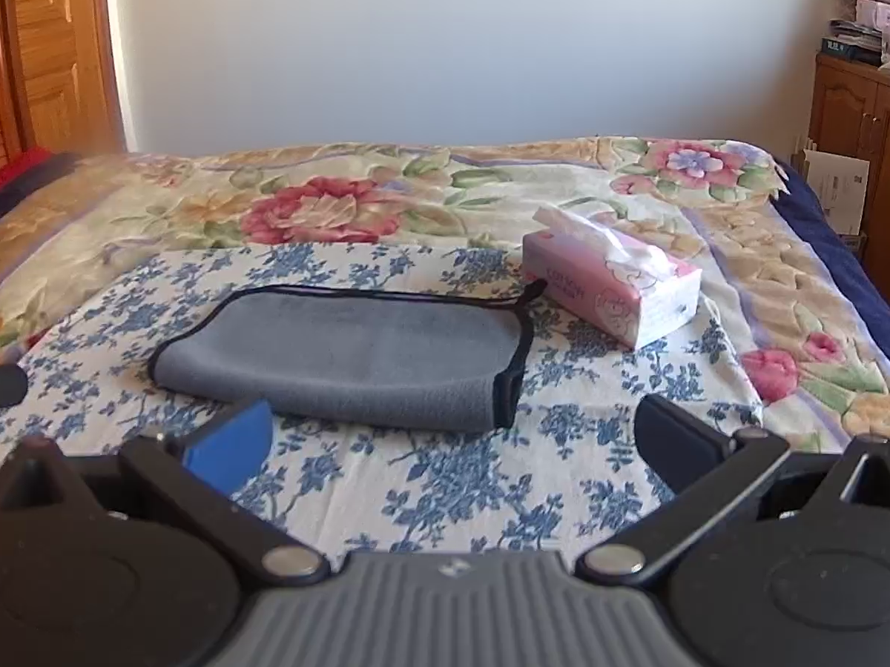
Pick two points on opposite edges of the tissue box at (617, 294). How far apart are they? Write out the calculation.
Actual size ≈ 16.9 cm
Opposite edges: (527, 276), (696, 311)
Size in the image = √((696 - 527)² + (311 - 276)²) = 173 px
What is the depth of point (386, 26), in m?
1.629
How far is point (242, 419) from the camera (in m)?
0.111
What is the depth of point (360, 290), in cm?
55.0
